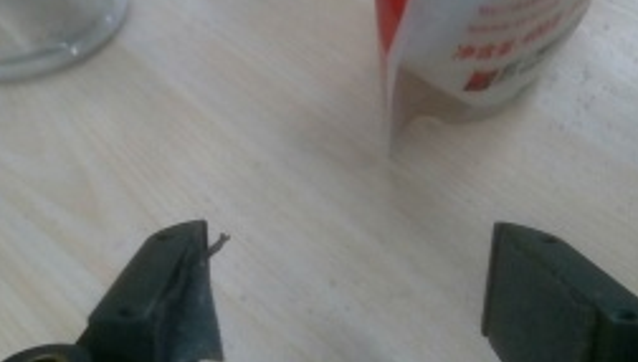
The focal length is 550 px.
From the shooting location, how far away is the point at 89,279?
0.475ft

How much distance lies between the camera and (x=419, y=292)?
0.150m

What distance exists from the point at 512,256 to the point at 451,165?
0.290ft

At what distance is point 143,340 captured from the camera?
65 millimetres

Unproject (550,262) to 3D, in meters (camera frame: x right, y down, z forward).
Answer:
(0.035, 0.012, 0.083)

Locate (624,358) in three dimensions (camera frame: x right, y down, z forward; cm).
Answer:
(3.8, 2.2, 6.9)

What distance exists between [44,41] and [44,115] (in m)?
0.027

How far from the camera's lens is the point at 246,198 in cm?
16.4

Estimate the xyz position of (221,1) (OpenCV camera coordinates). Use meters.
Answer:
(-0.038, -0.070, 0.219)

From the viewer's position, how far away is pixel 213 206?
0.530 ft

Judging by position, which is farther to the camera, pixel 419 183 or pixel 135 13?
pixel 135 13

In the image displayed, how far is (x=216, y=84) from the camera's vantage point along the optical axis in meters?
0.191

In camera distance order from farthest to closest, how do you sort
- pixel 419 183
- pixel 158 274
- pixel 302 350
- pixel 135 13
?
pixel 135 13 → pixel 419 183 → pixel 302 350 → pixel 158 274

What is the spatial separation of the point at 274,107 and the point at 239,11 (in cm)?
5.2

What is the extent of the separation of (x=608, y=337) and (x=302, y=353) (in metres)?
0.083

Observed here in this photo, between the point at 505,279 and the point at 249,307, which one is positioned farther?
the point at 249,307

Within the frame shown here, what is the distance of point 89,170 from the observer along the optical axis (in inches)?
6.53

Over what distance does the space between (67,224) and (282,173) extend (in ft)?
0.212

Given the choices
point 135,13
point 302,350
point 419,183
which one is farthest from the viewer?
point 135,13

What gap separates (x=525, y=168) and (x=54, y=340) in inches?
5.79

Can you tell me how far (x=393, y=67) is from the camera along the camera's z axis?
0.478 feet

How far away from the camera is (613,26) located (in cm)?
22.6

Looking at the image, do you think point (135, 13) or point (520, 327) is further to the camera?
point (135, 13)
